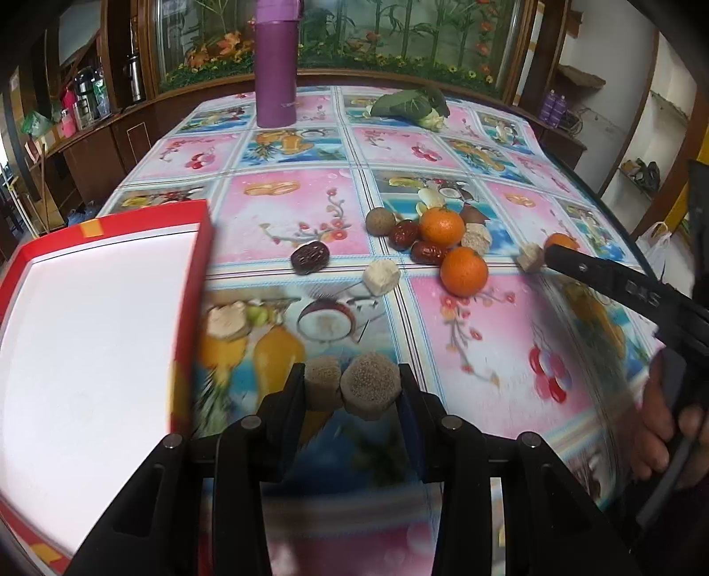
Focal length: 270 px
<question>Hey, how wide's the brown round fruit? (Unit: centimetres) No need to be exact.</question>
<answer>It measures about 2 cm.</answer>
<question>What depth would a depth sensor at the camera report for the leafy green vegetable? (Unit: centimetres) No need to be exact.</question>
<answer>Roughly 37 cm.</answer>
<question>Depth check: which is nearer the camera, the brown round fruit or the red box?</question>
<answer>The red box is closest.</answer>
